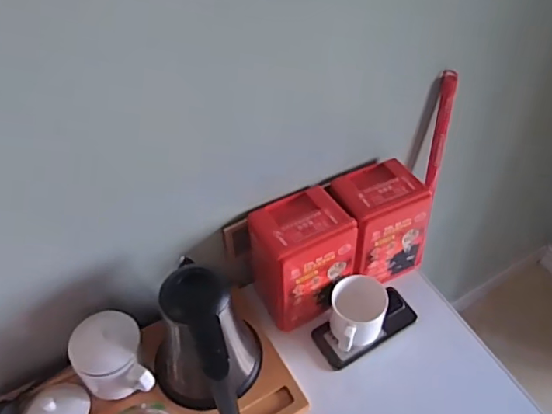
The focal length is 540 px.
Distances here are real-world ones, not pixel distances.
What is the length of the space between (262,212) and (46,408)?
0.392 meters

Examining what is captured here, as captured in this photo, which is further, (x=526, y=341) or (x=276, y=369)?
(x=526, y=341)

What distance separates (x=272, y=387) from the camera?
0.804 metres

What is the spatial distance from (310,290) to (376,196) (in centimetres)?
17.6

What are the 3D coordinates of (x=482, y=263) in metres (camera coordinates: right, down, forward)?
(0.692, 0.191, 1.720)

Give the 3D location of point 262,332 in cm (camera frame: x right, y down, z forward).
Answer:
(-1.9, 20.3, 87.3)

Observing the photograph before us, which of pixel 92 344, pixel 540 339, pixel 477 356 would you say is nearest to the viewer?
pixel 92 344

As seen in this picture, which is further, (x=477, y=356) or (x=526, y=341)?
(x=526, y=341)

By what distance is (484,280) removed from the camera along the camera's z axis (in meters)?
1.686

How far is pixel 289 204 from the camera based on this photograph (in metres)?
0.813

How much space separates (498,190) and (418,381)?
70.9cm

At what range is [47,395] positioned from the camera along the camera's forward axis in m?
0.793

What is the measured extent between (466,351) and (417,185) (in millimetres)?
286

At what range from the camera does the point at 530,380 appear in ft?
5.173

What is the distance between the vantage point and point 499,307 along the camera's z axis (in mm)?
1665

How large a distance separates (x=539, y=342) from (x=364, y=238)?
1.121 metres

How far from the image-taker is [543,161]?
1.702m

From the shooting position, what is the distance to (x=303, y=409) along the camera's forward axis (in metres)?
0.788

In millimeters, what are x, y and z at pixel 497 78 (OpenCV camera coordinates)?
(451, -260, 1046)

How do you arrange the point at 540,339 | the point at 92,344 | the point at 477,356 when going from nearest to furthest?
1. the point at 92,344
2. the point at 477,356
3. the point at 540,339

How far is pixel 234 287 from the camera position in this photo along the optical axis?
0.892 m

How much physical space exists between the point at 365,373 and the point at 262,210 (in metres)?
0.319
